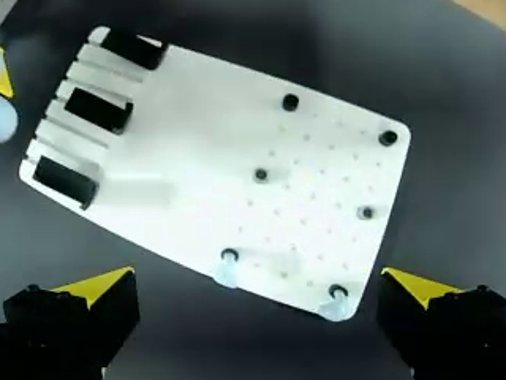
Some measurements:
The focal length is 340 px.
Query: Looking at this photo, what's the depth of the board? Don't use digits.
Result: twenty-four centimetres
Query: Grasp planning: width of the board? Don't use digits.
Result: sixteen centimetres
